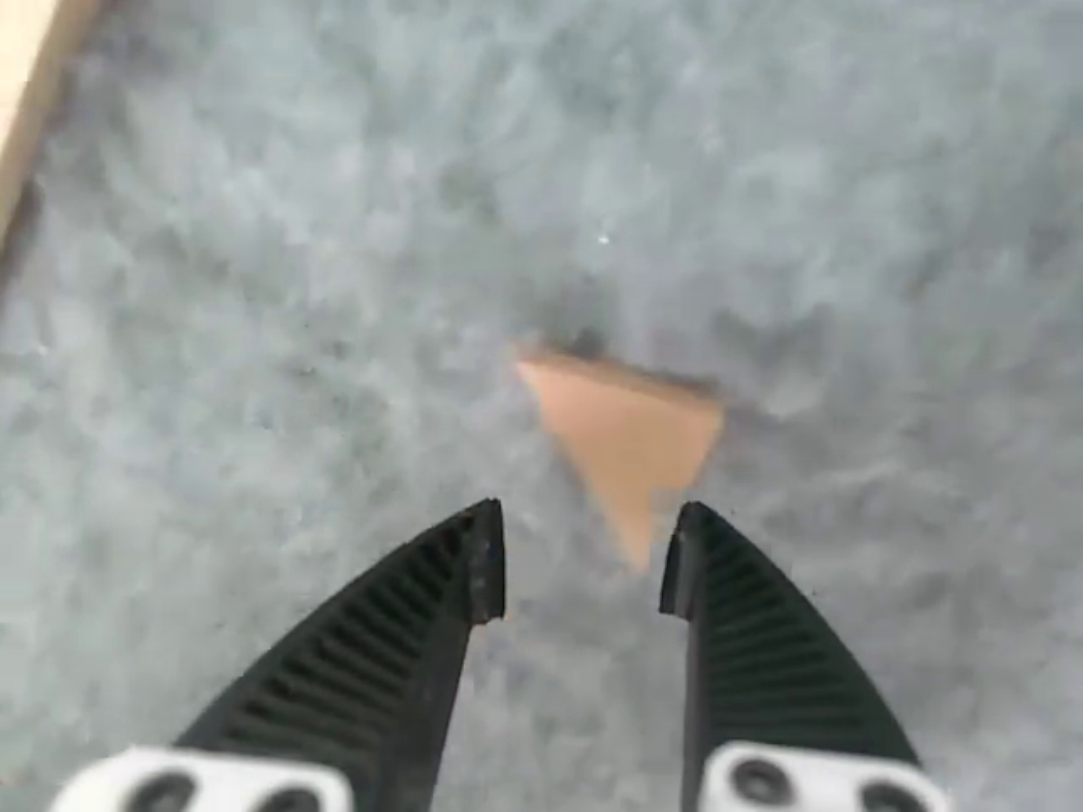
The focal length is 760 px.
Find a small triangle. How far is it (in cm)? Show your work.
Location: (626, 433)
Endpoints: (576, 467), (696, 391)
Span in pixels = √((696 - 576)² + (467 - 391)²) = 142 px
Real span ≈ 2.5 cm
Depth = focal length · real span / span in pixels = 760 · 2.5 / 142 = 13.4 cm
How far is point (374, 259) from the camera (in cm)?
12.1
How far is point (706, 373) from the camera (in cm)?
12.8
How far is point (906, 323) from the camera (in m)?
0.123
